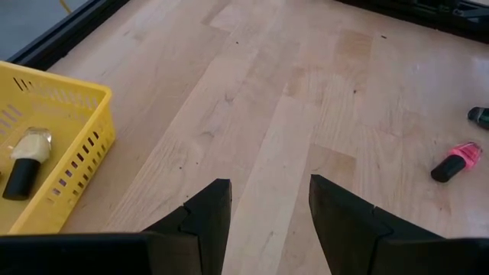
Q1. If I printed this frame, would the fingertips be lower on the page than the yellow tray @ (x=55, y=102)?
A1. Yes.

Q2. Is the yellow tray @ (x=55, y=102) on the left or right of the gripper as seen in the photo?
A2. Left for the yellow tray @ (x=55, y=102).

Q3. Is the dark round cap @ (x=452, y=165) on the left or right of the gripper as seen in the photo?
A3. Right for the dark round cap @ (x=452, y=165).

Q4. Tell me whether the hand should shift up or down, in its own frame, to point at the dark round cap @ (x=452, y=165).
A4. You'd move down.

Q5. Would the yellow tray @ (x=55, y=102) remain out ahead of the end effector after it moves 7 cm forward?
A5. yes

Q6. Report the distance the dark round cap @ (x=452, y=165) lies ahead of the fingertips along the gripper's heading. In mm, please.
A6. That'd be 120 mm.

